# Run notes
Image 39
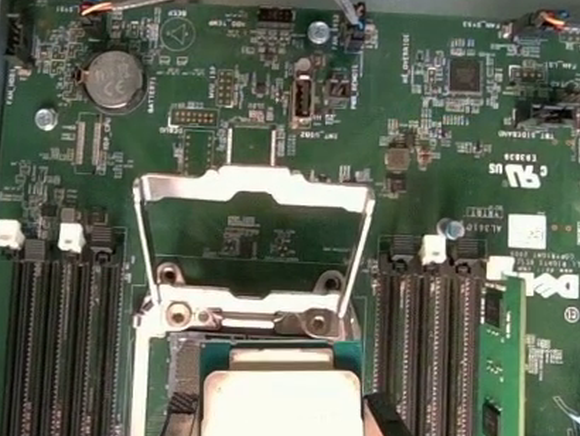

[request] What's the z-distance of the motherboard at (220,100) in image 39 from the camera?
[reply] 193 mm.
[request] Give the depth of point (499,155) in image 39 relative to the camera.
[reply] 199 mm.
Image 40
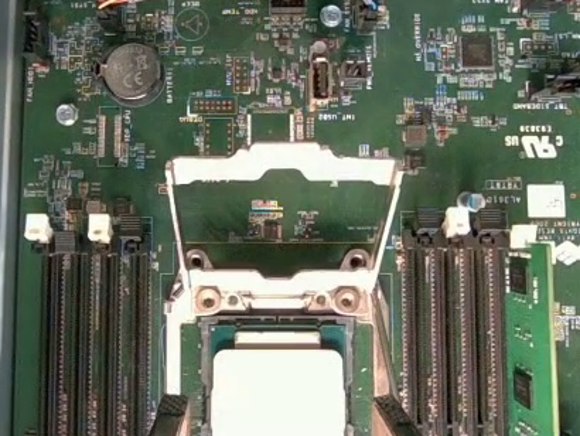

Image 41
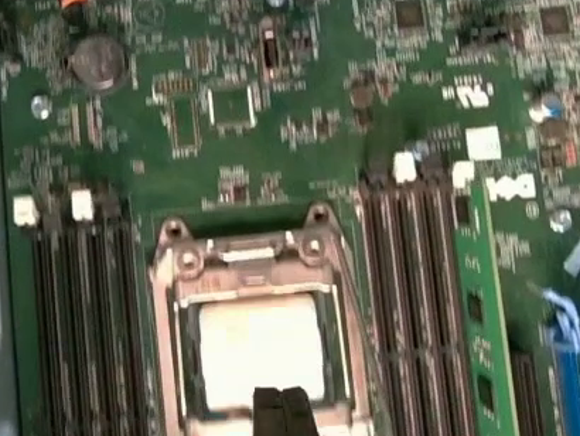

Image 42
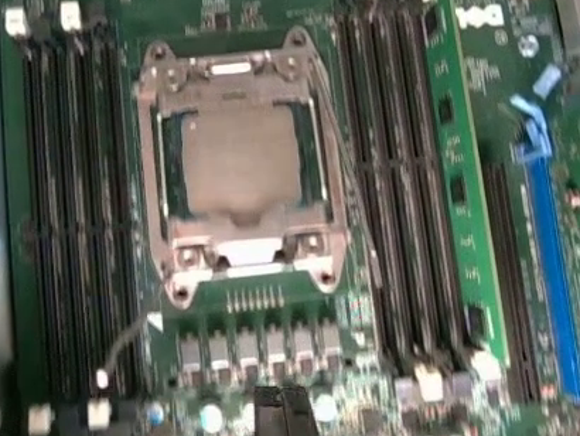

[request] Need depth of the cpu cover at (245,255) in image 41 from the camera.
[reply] 207 mm.
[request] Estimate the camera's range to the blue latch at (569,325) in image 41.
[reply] 210 mm.
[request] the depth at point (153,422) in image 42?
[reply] 207 mm.
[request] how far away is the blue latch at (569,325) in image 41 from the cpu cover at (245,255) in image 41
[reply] 119 mm.
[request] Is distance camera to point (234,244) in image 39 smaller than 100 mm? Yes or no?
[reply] No.
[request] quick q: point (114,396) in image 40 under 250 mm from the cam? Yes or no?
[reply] Yes.
